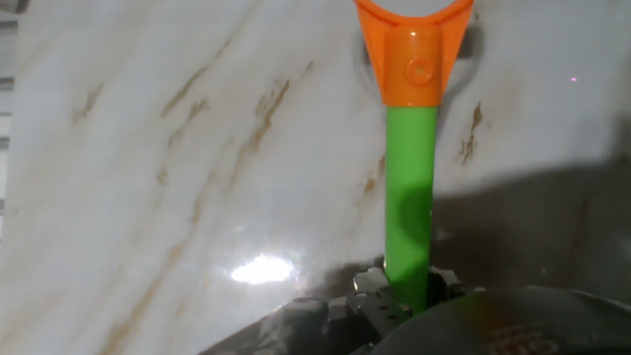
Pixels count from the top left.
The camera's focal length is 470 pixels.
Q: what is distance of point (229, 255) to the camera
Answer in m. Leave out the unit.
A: 0.312
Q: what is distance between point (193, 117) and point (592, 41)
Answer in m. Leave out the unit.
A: 0.286
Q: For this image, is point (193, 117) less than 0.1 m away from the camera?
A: no
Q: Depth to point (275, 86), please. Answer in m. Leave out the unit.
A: 0.331
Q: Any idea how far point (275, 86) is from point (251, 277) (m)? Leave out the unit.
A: 0.133
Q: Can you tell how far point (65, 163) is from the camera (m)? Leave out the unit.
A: 0.327
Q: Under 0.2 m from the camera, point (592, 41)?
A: no
